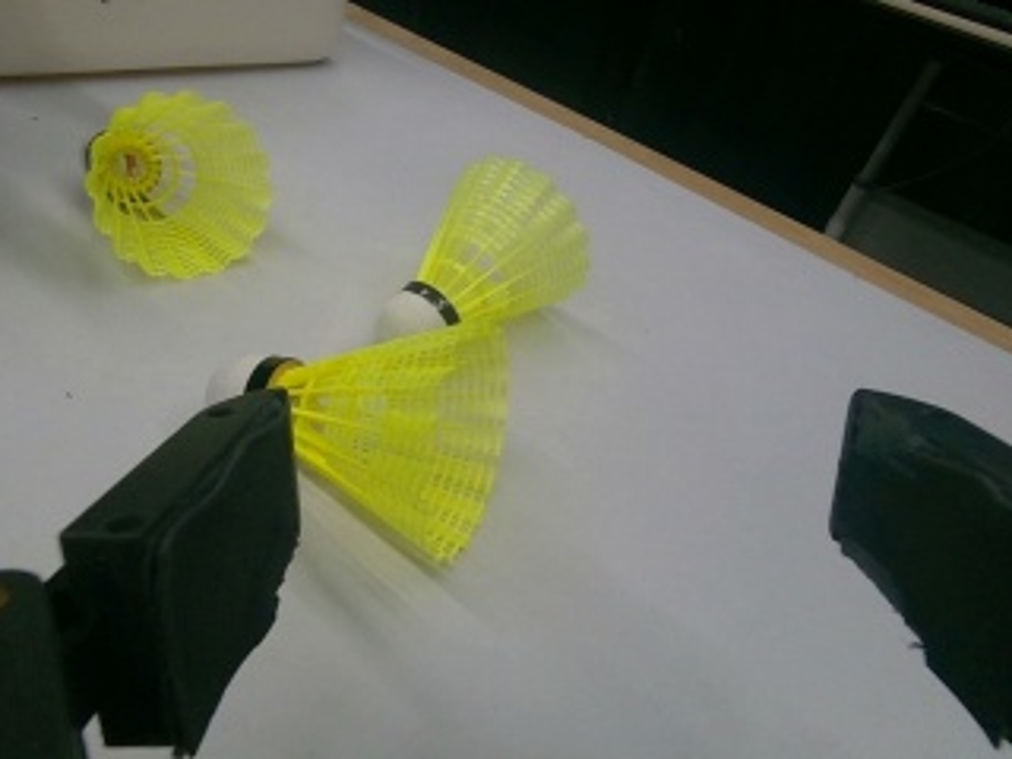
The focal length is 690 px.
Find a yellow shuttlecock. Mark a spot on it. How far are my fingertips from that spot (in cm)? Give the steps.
Where the fingertips would meet: at (559, 419), depth ~ 11.2 cm
Yellow shuttlecock: at (178, 159), depth ~ 25.4 cm
Ahead = object depth - fingertip depth = 25.4 - 11.2 = 14.2 cm
Right of the fingertips ~ -13.0 cm
Down from the fingertips ~ -8.8 cm
Straight-line distance = sqrt(ahead**2 + right**2 + down**2) = sqrt(14.2**2 + (-13.0)**2 + (-8.8)**2) = 21.2 cm
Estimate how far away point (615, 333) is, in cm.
29.2
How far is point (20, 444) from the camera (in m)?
0.181
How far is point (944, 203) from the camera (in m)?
1.480
